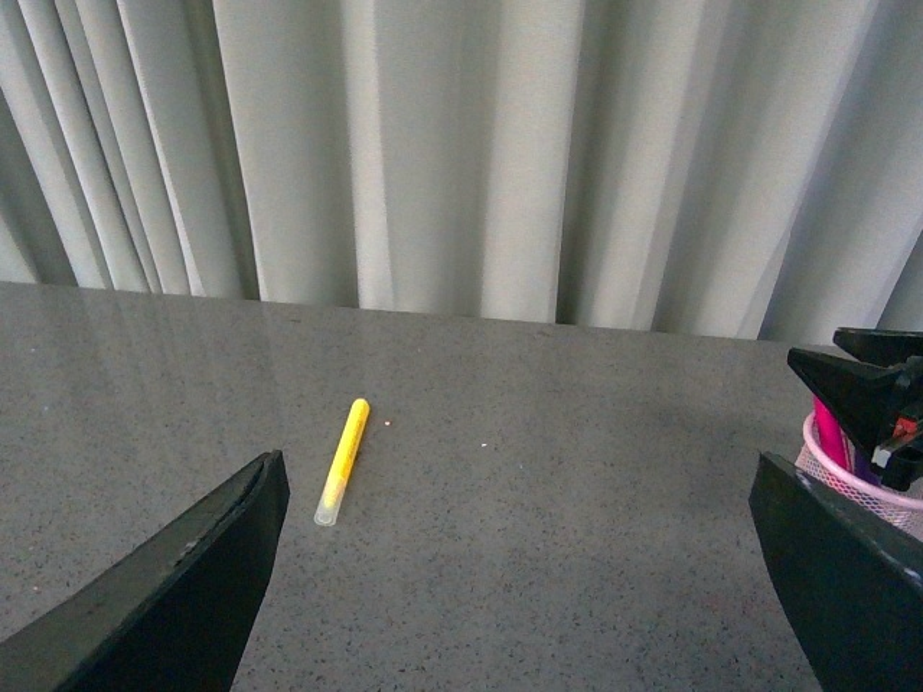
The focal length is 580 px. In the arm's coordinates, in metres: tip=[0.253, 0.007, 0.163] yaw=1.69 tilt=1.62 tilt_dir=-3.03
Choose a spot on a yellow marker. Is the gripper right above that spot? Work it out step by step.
Yellow marker: pixel (328, 508)
Going straight down, the gripper lands: below the picture
Error right in the picture: about -0.097 m
Error up in the picture: about 0.234 m
Picture right, in the arm's axes = (cos(yaw), sin(yaw)) = (cos(1.69), sin(1.69)) = (-0.119, 0.993)
Picture up, in the arm's axes = (-sin(yaw), cos(yaw)) = (-0.993, -0.119)
Move = error right * picture right + error up * picture up = -0.097 * (-0.119, 0.993) + 0.234 * (-0.993, -0.119) = (-0.221, -0.124) m
New position = tip + move = (0.253, 0.007) + (-0.221, -0.124) = (0.032, -0.117) m
Length of the move = sqrt((-0.221)^2 + (-0.124)^2) = 0.253 m
Lined up (within 0.02 m)? 0.253 >= 0.02, so no
